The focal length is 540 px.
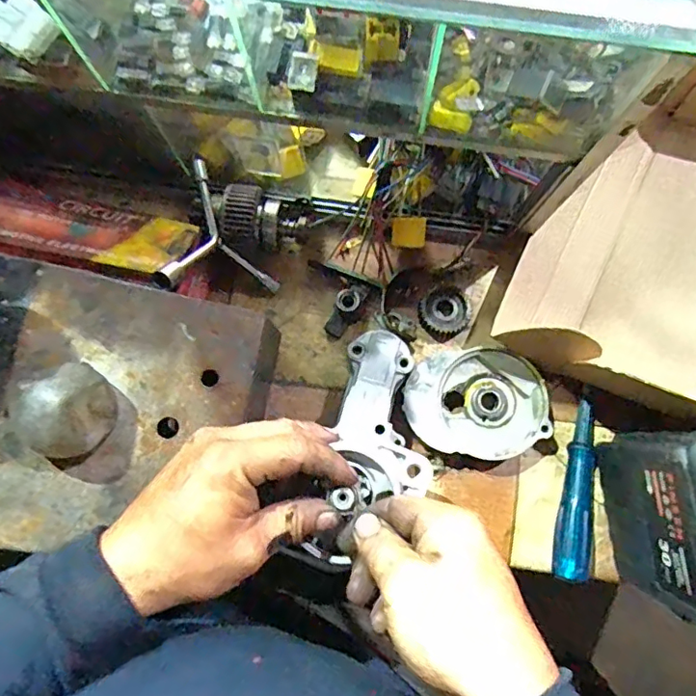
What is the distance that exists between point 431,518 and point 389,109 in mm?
247

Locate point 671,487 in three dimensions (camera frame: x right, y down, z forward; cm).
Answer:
(20.0, 8.6, 33.4)

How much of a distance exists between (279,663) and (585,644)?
1.197 meters

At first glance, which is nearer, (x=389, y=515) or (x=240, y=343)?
(x=389, y=515)

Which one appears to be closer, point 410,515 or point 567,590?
point 410,515

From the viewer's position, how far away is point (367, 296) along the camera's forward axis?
0.470 meters

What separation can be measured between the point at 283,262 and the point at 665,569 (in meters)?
0.370

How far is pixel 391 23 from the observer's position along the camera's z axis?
12.17 inches

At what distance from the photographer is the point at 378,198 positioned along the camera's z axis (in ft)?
1.475

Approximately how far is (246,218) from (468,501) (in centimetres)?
29.2

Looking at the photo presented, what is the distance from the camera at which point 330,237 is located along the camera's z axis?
48.2 centimetres

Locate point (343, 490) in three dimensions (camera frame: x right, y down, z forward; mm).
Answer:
(-3, 87, 331)

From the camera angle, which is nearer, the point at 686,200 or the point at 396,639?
the point at 396,639

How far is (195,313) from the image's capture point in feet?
1.243

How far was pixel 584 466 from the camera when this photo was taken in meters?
0.427

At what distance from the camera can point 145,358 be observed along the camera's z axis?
1.201 feet

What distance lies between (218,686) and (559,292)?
0.374m

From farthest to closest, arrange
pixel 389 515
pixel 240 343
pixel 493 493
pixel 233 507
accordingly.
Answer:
pixel 493 493 > pixel 240 343 > pixel 389 515 > pixel 233 507

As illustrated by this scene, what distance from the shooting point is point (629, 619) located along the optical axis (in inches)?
46.35

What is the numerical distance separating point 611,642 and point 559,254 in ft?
3.609

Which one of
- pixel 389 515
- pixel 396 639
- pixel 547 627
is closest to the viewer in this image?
pixel 396 639

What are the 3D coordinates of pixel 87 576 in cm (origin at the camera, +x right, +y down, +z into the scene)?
(-13.5, 11.9, 28.0)

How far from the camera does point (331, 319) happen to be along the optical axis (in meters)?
0.467
